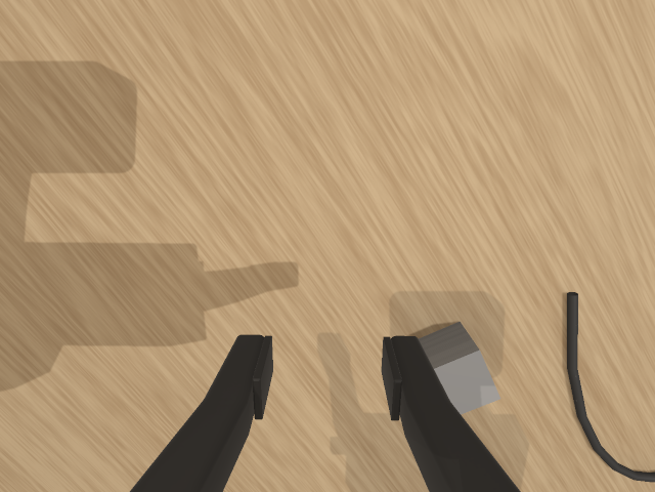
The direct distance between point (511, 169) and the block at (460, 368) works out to 10.2 centimetres.
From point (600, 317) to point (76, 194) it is 28.8 centimetres.
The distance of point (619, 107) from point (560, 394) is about 15.9 centimetres.
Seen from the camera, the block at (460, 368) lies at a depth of 19.4 centimetres.
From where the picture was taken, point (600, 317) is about 22.0 centimetres away.
